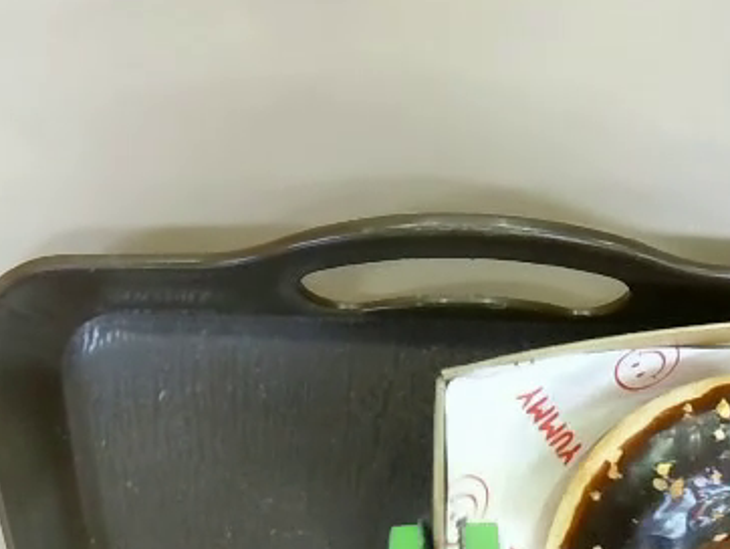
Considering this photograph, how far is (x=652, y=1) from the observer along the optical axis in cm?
18.1

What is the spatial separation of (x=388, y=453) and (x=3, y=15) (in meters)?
0.186

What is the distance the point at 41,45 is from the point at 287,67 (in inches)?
3.25

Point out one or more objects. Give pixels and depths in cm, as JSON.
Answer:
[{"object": "sprinkled donut", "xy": [712, 517], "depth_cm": 14.2}, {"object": "brown tray", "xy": [226, 434], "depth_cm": 21.6}]

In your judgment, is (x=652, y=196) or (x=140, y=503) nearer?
(x=652, y=196)

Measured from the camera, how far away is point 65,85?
0.687 ft

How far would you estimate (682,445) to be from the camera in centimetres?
14.4

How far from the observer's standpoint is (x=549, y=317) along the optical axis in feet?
0.636

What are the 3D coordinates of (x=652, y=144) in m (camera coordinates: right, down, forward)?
(0.077, -0.037, 0.187)

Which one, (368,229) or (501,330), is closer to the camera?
(368,229)

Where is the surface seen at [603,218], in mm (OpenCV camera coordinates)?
(65, -16, 193)

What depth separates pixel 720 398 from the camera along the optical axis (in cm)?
14.6

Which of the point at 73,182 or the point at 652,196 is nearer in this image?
the point at 652,196

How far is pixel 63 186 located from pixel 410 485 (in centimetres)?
14.0

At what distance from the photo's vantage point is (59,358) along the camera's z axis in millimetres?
216

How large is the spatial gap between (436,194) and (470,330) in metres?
0.038

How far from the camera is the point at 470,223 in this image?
0.523 feet

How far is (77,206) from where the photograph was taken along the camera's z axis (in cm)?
21.5
